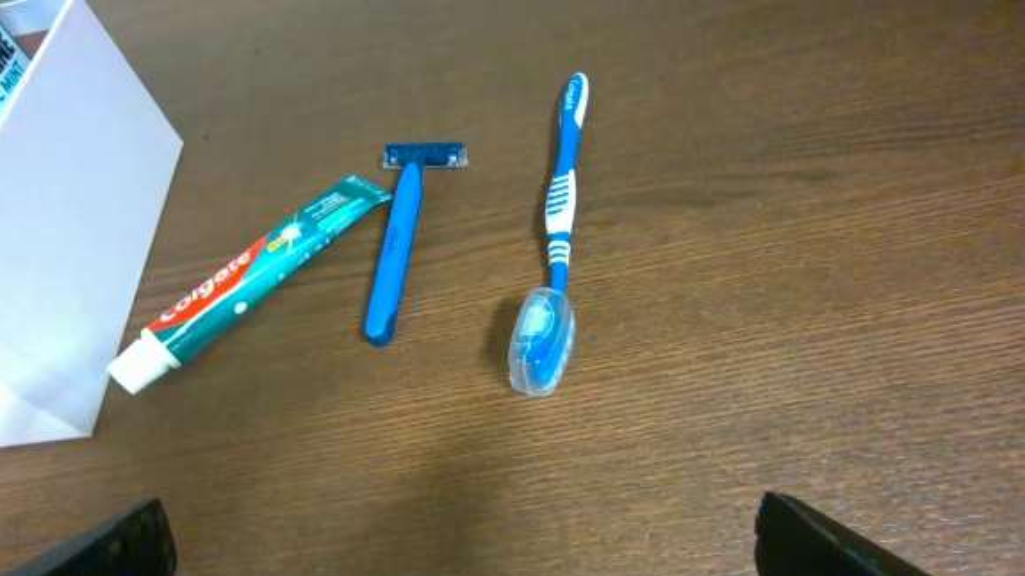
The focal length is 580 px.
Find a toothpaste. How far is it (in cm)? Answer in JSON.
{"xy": [202, 314], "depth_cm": 24.5}
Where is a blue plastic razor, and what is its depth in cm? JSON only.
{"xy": [409, 157], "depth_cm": 29.5}
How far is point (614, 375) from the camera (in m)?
0.216
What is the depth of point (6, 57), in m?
0.255
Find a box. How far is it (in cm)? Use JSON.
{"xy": [13, 259], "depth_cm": 21.5}
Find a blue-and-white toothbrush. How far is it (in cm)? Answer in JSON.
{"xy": [539, 341], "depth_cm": 20.7}
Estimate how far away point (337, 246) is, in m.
0.277
